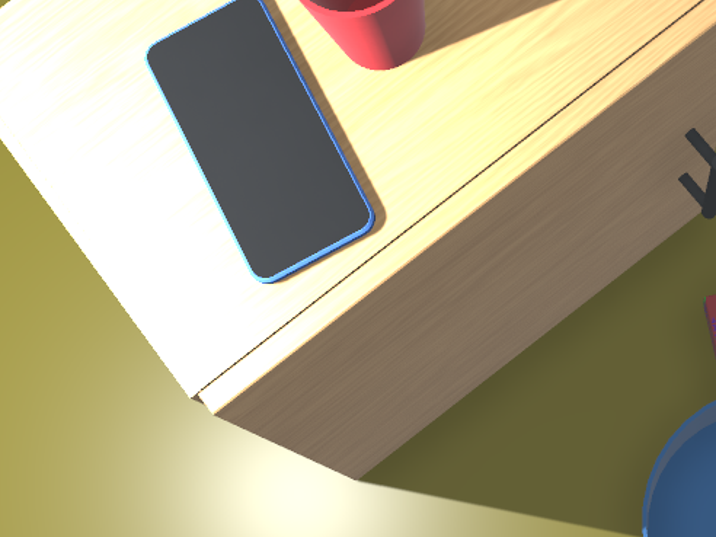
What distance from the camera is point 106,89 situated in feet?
2.879

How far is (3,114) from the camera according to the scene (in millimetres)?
884

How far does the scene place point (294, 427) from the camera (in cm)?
97.8

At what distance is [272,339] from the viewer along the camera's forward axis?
83.4 cm

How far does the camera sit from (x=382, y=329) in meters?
0.915

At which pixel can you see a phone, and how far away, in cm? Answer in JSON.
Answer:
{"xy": [259, 138], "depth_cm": 84.9}

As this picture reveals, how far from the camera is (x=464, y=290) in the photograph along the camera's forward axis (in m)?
0.968

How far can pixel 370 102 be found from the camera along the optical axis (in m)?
0.852

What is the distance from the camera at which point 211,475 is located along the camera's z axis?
51.38 inches
